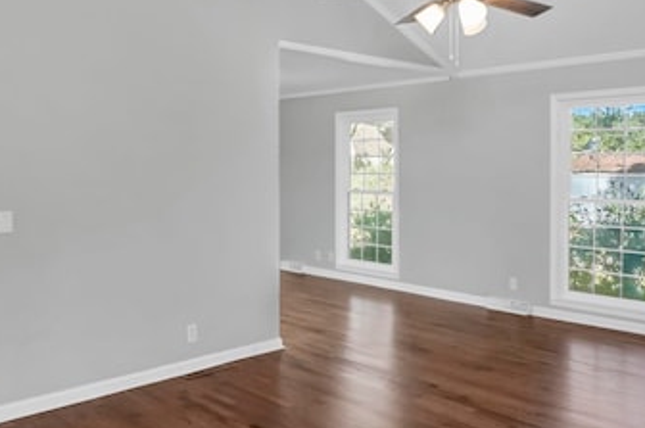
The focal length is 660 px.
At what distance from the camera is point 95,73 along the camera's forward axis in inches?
164

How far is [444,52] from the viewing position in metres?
6.58

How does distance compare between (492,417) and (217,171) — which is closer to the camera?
(492,417)

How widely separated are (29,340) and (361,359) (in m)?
2.31

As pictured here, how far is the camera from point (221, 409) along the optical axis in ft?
13.4

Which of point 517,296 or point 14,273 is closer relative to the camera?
point 14,273

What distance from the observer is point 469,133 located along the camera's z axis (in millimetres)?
6850

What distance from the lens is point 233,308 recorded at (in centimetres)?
500

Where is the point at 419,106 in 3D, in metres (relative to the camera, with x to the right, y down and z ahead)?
(1.09, -1.21, 7.31)

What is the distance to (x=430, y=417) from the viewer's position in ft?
12.9

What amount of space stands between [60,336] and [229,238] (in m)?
1.33

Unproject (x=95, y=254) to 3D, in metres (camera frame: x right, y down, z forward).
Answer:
(-1.43, 0.25, 4.26)

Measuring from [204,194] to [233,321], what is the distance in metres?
0.98

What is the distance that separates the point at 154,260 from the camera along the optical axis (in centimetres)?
454

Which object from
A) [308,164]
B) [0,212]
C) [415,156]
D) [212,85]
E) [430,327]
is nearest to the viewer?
[0,212]

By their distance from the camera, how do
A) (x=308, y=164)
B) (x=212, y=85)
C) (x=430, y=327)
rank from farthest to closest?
(x=308, y=164) > (x=430, y=327) > (x=212, y=85)

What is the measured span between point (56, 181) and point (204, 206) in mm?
1058

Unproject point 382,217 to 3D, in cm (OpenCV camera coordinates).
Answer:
(73, 4, 798)

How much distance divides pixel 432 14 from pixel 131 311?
2.75 meters

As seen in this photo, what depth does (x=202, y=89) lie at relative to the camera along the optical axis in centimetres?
471

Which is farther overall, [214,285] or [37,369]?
[214,285]

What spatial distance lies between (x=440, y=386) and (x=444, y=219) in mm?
2963

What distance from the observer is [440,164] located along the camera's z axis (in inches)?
282
